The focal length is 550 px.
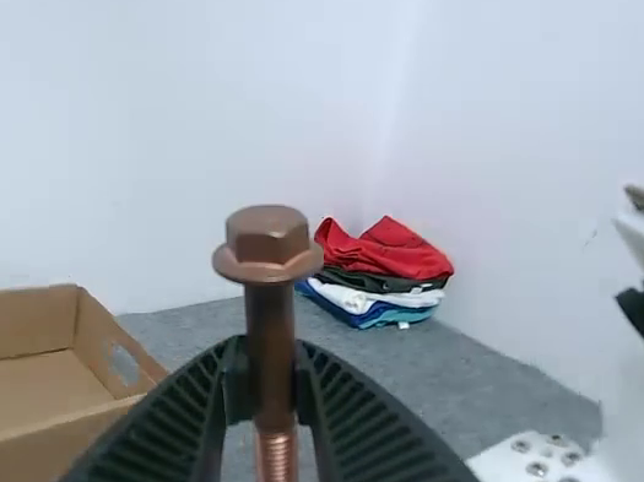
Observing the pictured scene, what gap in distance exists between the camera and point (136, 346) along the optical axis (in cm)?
42.9

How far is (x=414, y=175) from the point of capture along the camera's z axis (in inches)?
31.80

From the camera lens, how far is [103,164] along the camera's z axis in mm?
530

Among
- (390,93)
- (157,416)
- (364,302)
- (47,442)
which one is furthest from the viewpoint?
(390,93)

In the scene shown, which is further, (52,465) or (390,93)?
(390,93)

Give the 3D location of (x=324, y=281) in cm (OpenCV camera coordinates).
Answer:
(0.3, 5.3, 72.6)

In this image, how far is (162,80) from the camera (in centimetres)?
55.0

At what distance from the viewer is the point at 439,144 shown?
77.7 centimetres

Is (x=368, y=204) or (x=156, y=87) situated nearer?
(x=156, y=87)

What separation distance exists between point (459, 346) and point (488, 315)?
6.2 centimetres

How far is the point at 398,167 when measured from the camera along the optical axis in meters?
0.824

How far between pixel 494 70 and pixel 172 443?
718mm

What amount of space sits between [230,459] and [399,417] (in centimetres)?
35.9

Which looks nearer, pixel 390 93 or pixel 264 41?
pixel 264 41

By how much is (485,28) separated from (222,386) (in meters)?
0.715

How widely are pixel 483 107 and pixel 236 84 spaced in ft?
1.063

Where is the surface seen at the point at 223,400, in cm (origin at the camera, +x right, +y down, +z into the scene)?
(-2.0, 3.3, 11.4)

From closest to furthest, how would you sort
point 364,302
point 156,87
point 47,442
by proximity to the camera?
point 47,442, point 156,87, point 364,302

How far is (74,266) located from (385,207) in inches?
18.30

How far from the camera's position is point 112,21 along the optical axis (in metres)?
0.499

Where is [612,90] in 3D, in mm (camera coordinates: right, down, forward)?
(319, -166, 629)

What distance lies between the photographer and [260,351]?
0.117m

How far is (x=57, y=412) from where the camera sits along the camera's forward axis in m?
0.420
